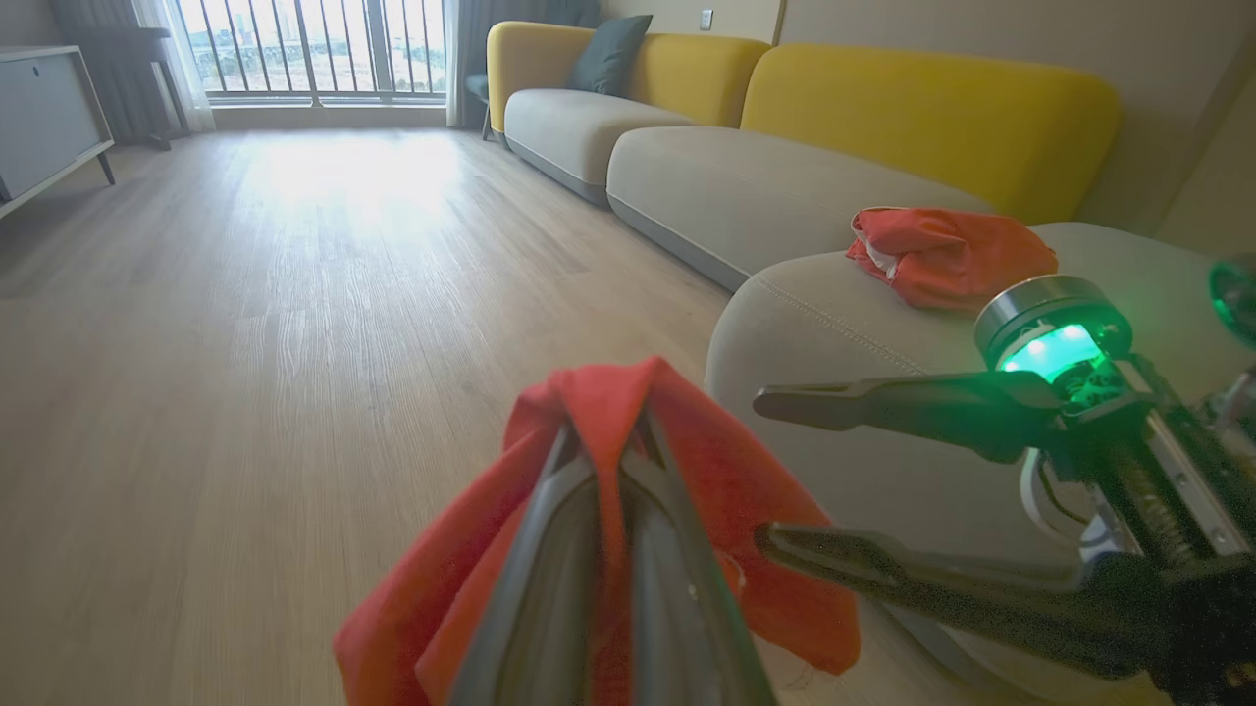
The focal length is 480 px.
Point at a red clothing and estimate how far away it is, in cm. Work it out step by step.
Position in the image: (948, 256)
Edge pixels: (948, 307), (956, 211)
Apparent size = √((956 − 948)² + (307 − 211)²) = 96 px
Actual size ≈ 11.0 cm
Distance from the camera = focal length × actual size / apparent size = 480 × 11.0 / 96 = 55.0 cm
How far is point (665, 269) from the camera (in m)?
1.510
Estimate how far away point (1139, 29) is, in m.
1.122
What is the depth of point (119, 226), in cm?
148.6
